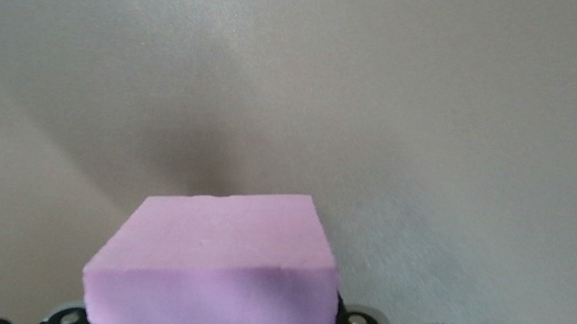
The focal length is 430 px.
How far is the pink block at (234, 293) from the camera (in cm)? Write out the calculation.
Real size: about 6.6 cm
Edge pixels: (85, 293), (337, 293)
Apparent size = 337 - 85 = 252 px
Distance from the camera = focal length * real size / apparent size = 430 * 6.6 / 252 = 11.3 cm
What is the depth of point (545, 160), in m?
0.233
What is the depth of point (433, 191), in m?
0.235
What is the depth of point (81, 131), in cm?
22.7
